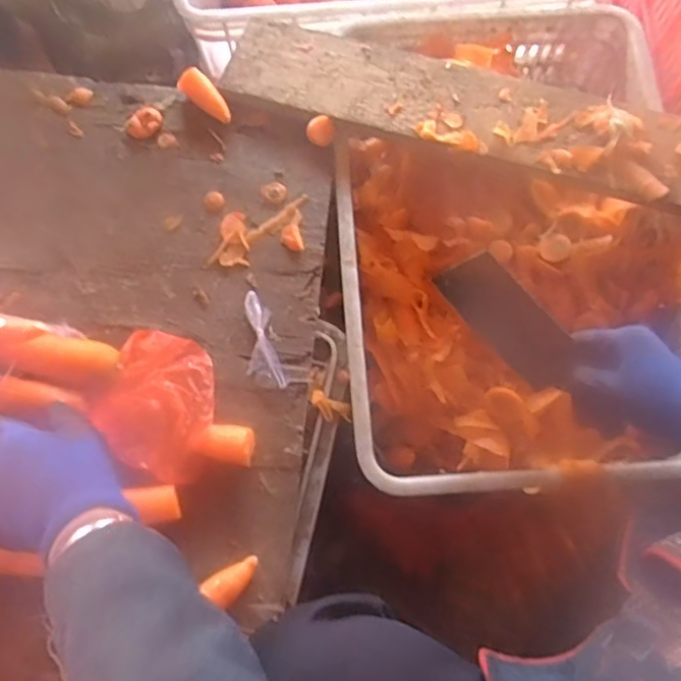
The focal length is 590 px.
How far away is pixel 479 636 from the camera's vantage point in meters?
0.755

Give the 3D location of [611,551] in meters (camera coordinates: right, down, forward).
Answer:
(0.348, 0.271, 0.753)

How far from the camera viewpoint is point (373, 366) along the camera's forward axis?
0.622 m

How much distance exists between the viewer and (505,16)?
0.664 m

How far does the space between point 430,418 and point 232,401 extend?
0.711 feet

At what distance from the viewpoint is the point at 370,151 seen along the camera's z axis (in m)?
0.665

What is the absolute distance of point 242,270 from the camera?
571 mm

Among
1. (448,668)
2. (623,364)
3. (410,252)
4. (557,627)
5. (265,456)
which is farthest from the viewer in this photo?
(557,627)

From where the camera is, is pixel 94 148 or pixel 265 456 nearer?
pixel 265 456

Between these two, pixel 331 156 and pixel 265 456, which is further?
pixel 331 156

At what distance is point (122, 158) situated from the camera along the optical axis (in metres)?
0.600

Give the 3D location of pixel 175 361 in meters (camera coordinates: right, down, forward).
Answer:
(-0.151, 0.020, 0.538)

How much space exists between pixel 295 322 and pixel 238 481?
15.6 cm

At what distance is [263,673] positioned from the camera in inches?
13.40

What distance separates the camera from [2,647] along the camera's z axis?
1.552 feet

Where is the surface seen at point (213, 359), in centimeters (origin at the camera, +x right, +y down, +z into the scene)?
(-11.8, 1.8, 54.5)

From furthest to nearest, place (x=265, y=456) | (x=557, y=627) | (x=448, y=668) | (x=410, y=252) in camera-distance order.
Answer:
(x=557, y=627), (x=410, y=252), (x=265, y=456), (x=448, y=668)

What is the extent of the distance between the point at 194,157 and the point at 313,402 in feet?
0.915

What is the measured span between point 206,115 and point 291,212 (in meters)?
0.143

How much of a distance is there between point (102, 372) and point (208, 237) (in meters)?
0.166

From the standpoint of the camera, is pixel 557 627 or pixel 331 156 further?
pixel 557 627

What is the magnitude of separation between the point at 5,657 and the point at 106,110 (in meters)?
0.515

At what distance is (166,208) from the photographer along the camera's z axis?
0.583m
